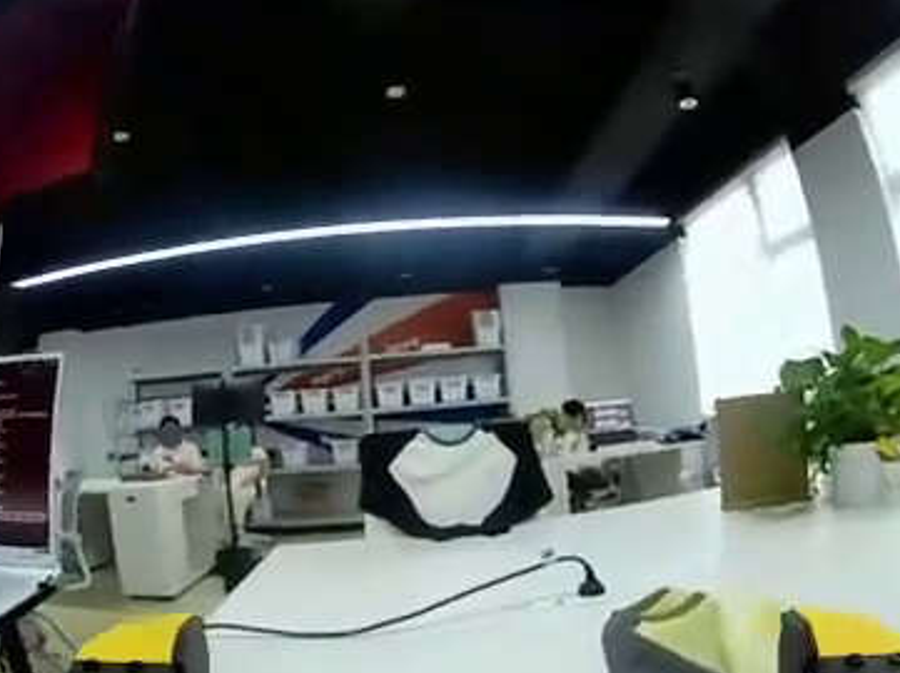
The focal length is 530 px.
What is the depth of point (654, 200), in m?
3.987
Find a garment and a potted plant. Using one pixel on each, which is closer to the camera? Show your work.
Garment: pixel (477, 482), depth ≈ 129.4 cm
Potted plant: pixel (866, 392), depth ≈ 83.6 cm
Depths: 83.6 < 129.4
Closer to the camera: potted plant
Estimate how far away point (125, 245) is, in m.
3.345
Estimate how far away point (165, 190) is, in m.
2.767
